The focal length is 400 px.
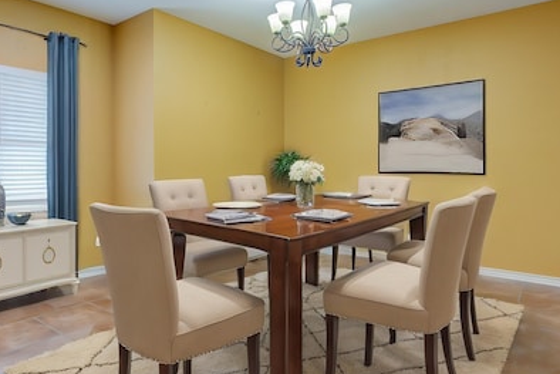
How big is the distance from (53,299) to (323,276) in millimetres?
2448

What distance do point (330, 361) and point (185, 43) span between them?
323 centimetres

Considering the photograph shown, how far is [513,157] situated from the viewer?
4124mm

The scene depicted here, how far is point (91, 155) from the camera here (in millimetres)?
3738

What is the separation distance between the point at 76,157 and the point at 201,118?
4.31 feet

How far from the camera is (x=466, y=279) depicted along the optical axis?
7.81 ft

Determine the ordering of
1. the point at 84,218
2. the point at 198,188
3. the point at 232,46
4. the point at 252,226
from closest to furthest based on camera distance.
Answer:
the point at 252,226 → the point at 198,188 → the point at 84,218 → the point at 232,46

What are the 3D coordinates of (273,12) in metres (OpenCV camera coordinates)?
(-0.08, -1.67, 3.74)

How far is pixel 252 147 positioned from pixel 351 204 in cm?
223

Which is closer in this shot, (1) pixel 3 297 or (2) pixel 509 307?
(1) pixel 3 297

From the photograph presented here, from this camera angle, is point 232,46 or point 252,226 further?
point 232,46

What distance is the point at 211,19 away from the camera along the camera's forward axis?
3.85 metres

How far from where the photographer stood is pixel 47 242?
2.99 m

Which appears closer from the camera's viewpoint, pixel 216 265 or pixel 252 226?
pixel 252 226

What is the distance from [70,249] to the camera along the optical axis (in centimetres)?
316

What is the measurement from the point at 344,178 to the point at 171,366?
387cm

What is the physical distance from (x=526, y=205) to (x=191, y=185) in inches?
125

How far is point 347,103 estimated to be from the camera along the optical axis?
4968 millimetres

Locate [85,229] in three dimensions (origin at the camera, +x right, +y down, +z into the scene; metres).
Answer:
(-1.93, 0.42, 3.68)

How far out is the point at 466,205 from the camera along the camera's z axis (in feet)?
5.85

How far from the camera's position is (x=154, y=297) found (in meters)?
1.37

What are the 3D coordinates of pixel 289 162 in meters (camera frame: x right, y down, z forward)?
(0.08, -0.31, 5.09)

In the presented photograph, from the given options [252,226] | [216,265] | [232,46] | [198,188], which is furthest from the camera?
[232,46]
